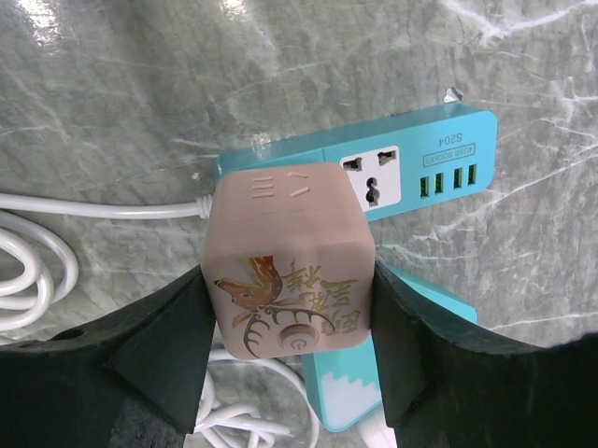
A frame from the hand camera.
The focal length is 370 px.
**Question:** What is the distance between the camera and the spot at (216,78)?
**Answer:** 0.186 meters or so.

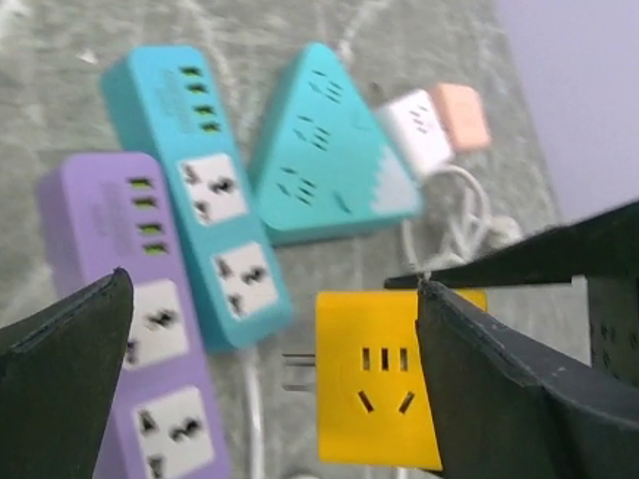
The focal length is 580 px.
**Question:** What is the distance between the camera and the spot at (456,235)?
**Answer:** 0.447 meters or so.

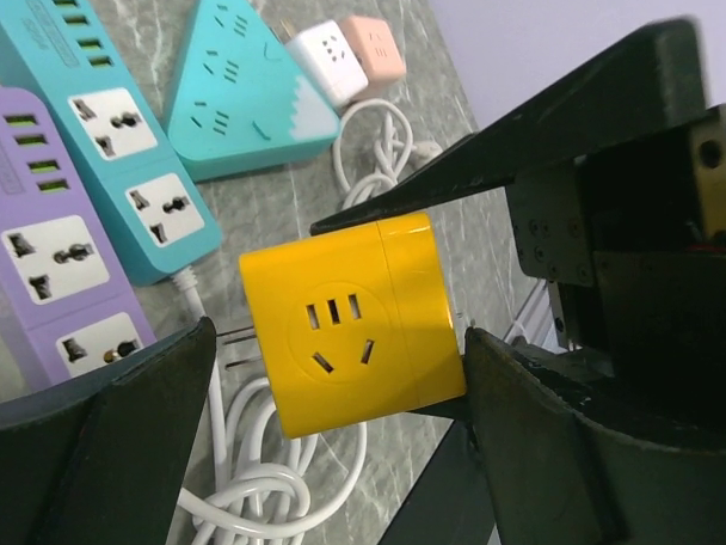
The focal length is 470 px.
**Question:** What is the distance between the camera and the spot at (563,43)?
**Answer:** 0.628 meters or so.

